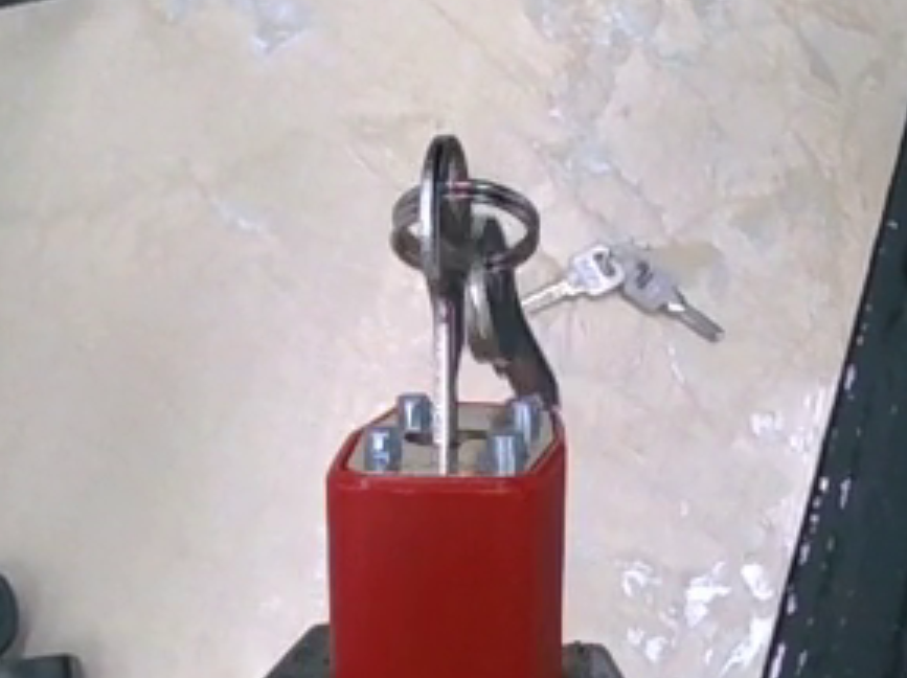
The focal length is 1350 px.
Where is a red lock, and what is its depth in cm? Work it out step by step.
Pixel: (440, 538)
Endpoints: (331, 616), (560, 616)
Apparent span = 560 − 331 = 229 px
True span ≈ 1.9 cm
Depth = focal length × true span / apparent span = 1350 × 1.9 / 229 = 11.2 cm
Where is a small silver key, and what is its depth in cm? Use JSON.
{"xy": [654, 293], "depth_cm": 50.7}
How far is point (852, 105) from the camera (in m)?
0.542
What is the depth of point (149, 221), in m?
0.493
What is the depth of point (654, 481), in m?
0.489
